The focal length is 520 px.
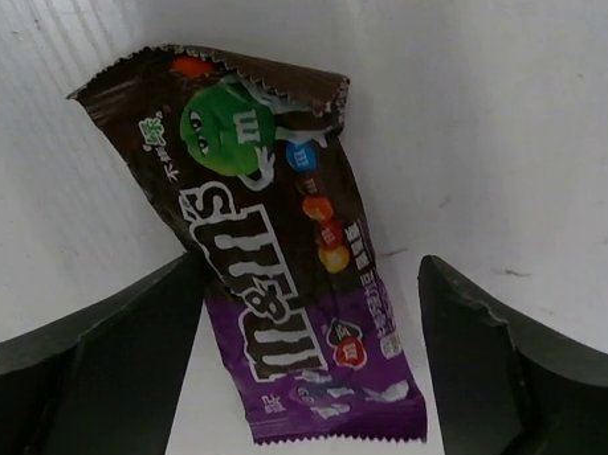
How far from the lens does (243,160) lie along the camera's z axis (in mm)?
115

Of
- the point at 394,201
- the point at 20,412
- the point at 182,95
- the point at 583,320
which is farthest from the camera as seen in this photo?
the point at 583,320

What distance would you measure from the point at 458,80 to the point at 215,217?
0.224ft

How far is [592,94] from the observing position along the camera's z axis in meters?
0.129

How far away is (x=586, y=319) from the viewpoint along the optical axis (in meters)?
0.174

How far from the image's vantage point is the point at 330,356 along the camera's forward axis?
15.2 centimetres

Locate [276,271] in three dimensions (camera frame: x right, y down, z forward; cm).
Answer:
(-0.7, 1.1, 13.2)

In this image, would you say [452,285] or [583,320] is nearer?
[452,285]

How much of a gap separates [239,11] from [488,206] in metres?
0.085

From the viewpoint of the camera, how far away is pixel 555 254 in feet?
0.515

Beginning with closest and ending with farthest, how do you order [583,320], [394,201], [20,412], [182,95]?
[20,412], [182,95], [394,201], [583,320]

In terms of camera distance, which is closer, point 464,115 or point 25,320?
point 464,115

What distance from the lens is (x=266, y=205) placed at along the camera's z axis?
0.121 meters

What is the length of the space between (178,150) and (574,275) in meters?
0.128

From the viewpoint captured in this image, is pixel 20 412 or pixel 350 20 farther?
pixel 350 20

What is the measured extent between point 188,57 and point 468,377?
0.276ft

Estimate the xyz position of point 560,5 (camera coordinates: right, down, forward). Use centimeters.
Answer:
(6.0, -5.2, 11.6)

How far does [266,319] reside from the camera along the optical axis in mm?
144

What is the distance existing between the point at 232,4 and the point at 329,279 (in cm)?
6.9

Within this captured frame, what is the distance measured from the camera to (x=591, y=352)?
79 mm

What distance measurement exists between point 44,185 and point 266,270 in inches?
2.35

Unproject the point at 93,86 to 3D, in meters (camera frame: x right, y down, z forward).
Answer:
(-0.045, -0.030, 0.113)

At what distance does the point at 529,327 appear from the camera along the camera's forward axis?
0.296 ft
